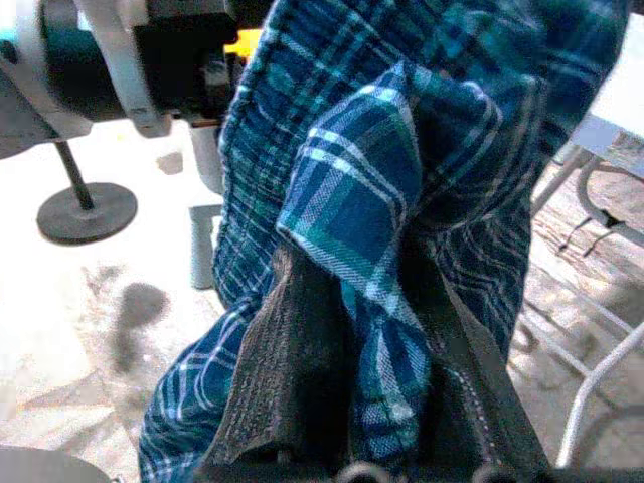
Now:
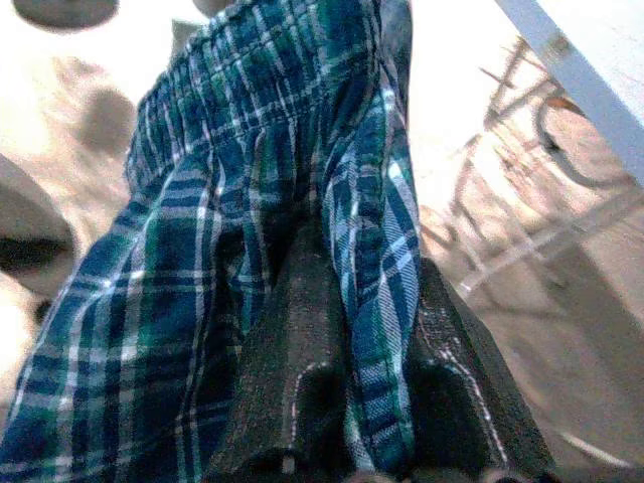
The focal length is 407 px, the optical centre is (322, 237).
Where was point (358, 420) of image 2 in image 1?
moved
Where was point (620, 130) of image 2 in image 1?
out of view
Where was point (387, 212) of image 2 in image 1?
moved
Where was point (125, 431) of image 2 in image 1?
out of view
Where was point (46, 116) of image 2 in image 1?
[81, 331]
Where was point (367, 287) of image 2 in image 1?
moved
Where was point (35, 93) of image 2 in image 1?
[68, 310]
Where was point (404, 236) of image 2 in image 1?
moved
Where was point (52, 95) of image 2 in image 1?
[84, 307]
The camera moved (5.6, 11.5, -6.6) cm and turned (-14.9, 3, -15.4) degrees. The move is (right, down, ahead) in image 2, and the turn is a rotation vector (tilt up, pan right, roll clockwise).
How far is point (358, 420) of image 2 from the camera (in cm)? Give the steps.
In image 1: it moved, so can't triangulate
Depth by eye ≈ 5.8 cm
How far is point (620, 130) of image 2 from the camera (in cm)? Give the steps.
In image 1: out of view, so can't triangulate
Depth by eye ≈ 48.3 cm
